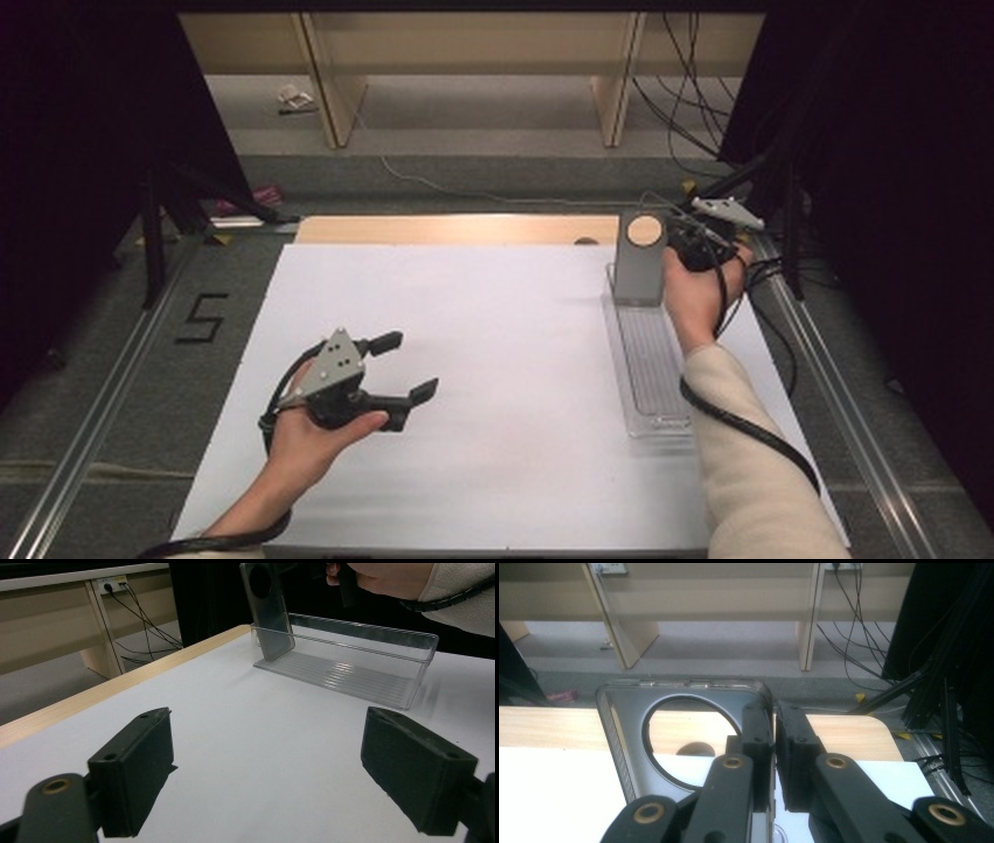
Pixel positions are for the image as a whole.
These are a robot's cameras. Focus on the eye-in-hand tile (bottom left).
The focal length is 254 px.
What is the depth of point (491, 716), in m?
0.31
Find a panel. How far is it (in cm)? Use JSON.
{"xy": [271, 618], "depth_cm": 41.9}
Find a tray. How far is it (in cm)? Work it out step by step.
Pixel: (372, 634)
Edges: (254, 647), (423, 672)
Apparent size = √((423 − 254)² + (672 − 647)²) = 171 px
Real size ≈ 24.4 cm
Distance from the camera = focal length × real size / apparent size = 254 × 24.4 / 171 = 36.2 cm
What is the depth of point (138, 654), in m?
2.06
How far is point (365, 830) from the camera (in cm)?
20.3
